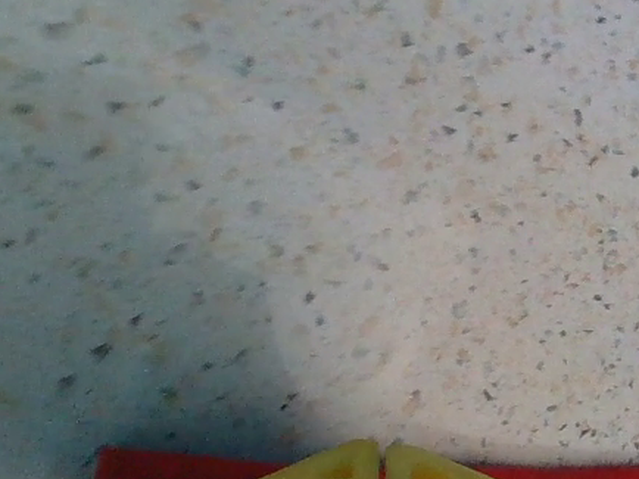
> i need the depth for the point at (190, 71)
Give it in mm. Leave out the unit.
94
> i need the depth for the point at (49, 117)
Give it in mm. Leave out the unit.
88
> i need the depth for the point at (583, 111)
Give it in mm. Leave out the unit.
129
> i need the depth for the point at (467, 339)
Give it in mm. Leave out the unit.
126
